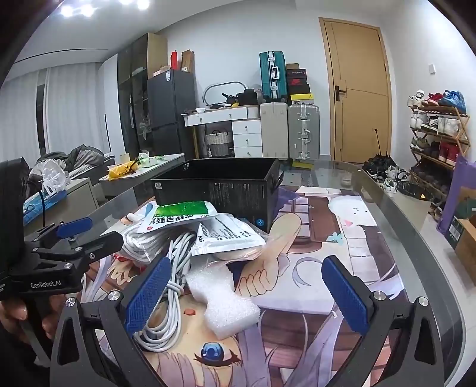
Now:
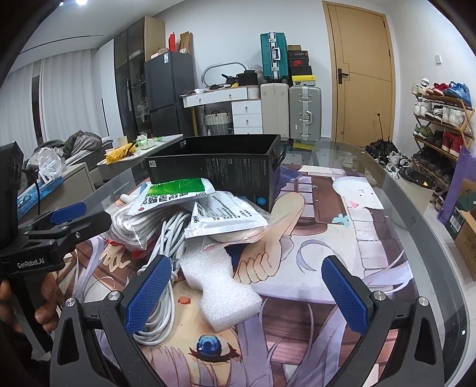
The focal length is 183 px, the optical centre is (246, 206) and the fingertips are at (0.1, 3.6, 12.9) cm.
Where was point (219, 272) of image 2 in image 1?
[222, 286]
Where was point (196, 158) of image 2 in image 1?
[199, 182]
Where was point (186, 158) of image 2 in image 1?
[190, 182]
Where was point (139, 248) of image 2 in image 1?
[147, 264]
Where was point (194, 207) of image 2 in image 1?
[199, 228]
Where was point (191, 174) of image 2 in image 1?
[195, 197]
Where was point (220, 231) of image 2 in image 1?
[223, 249]
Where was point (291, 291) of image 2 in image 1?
[287, 304]
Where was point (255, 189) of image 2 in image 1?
[255, 211]
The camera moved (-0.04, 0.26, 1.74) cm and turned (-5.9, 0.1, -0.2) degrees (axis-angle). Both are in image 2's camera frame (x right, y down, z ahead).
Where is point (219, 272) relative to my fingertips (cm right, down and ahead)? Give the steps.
Same point in image 1: (222, 286)
Lens distortion: small
With the camera's turn undone = (222, 286) rotated by (5.9, -0.1, 0.2) degrees = (222, 264)
Parallax in y = 264 - 272 = -8 px, too small to triangulate
Depth by eye ≈ 12.6 cm
Right of the camera ≈ -2.0 cm
Down from the camera ≈ 4.8 cm
From the fingertips = (right, down, depth) - fingertips = (-2.0, 4.8, 12.6) - (0.1, 3.6, 12.9) = (-2.1, 1.2, -0.3) cm
Between the fingers? maybe
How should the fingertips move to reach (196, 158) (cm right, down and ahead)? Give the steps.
Same point in image 1: (199, 182)
Lens distortion: small
With the camera's turn undone = (199, 182) rotated by (5.9, -0.1, 0.2) degrees = (198, 162)
Parallax in y = 162 - 158 = 4 px, too small to triangulate
Depth by eye ≈ 20.6 cm
Right of the camera ≈ -6.0 cm
Down from the camera ≈ -5.7 cm
From the fingertips = (right, down, depth) - fingertips = (-6.0, -5.7, 20.6) - (0.1, 3.6, 12.9) = (-6.1, -9.3, 7.7) cm
Between the fingers? no
